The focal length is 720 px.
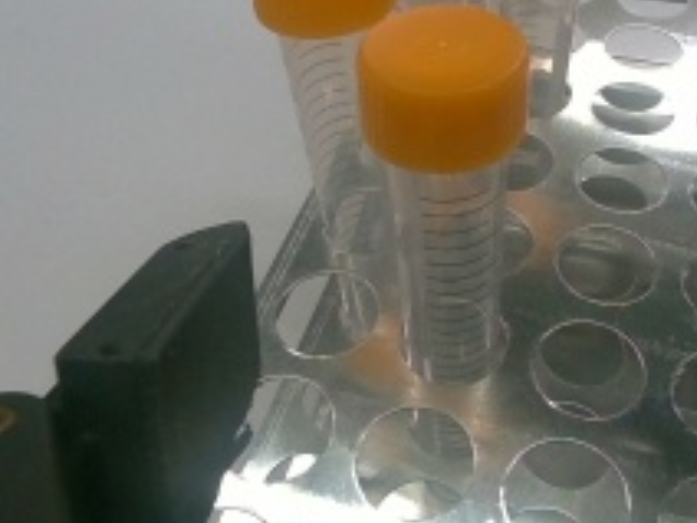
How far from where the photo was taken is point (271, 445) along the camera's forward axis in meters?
0.115

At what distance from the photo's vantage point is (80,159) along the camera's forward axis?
0.276 metres

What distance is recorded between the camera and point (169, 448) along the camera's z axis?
74 millimetres

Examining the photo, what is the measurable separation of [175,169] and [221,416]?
0.193m

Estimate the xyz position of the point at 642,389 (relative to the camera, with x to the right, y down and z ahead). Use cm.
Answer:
(4.9, 2.1, 11.3)

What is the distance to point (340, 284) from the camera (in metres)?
0.134

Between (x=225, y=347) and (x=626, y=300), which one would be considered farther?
(x=626, y=300)

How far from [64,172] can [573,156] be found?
0.195m

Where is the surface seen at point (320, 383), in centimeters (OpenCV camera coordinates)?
(-0.4, 2.1, 12.1)

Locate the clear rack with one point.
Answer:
(659, 425)

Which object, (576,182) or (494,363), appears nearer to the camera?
(494,363)

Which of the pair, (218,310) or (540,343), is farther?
(540,343)

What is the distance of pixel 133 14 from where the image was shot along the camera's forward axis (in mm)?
333

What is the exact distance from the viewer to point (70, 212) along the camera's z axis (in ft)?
0.851

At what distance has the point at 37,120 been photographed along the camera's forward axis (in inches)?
11.53

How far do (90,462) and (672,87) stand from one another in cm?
14.5

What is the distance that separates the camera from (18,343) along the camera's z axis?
0.227 metres
